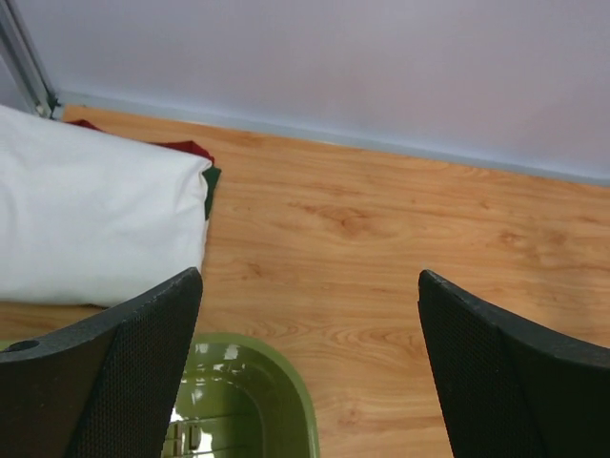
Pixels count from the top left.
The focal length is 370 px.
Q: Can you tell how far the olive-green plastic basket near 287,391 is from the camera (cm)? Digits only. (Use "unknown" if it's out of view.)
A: 31.3
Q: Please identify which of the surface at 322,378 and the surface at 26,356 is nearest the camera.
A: surface at 26,356
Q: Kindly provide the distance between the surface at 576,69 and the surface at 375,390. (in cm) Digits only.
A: 56.0
